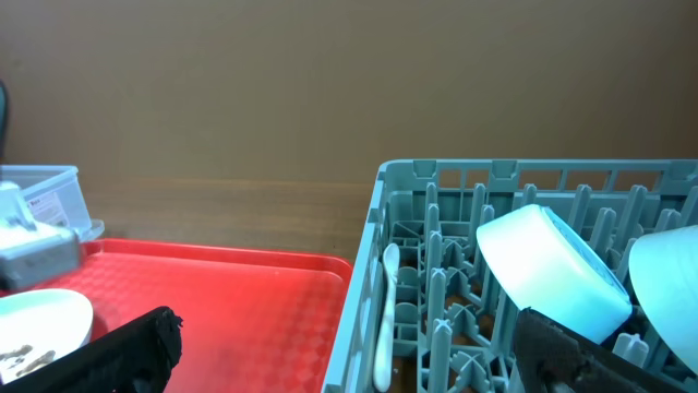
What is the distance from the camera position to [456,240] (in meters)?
0.435

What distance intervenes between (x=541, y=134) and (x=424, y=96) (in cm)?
19.5

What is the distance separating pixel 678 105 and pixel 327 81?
522mm

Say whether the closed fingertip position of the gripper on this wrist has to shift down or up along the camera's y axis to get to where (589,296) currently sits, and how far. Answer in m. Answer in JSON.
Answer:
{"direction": "down", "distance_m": 0.029}

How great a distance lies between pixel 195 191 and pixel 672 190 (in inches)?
28.30

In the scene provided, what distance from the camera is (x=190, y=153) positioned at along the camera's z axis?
0.712 meters

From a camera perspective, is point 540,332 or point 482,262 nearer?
point 540,332

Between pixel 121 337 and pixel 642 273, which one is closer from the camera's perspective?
pixel 121 337

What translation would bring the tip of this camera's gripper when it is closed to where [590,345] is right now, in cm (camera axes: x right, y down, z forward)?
(5.0, -0.4, -2.4)

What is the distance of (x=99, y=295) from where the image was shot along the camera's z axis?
41.0 centimetres

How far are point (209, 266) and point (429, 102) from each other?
41.2 centimetres

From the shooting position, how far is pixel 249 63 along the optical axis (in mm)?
610

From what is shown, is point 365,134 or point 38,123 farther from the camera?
point 38,123

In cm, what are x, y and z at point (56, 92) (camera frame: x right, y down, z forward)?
(-59.3, -21.1, 71.7)

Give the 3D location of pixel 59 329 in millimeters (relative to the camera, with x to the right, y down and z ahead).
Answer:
(-287, 134, 351)

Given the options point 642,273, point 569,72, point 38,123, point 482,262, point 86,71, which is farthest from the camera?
point 38,123

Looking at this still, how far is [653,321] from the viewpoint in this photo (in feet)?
0.742

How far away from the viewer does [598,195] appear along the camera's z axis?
1.369ft

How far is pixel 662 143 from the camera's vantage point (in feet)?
1.738

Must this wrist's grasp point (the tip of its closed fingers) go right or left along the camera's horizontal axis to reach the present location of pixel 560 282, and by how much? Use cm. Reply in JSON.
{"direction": "right", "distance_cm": 14.1}

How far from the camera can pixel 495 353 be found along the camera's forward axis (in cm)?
28.5

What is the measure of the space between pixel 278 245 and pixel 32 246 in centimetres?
29.7

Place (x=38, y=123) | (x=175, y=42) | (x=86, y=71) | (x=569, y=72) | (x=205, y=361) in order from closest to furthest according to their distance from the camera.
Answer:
(x=205, y=361) → (x=569, y=72) → (x=175, y=42) → (x=86, y=71) → (x=38, y=123)

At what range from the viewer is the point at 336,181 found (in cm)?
67.0

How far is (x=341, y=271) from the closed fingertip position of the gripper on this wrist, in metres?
0.323

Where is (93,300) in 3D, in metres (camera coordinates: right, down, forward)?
(-0.289, 0.121, 0.401)
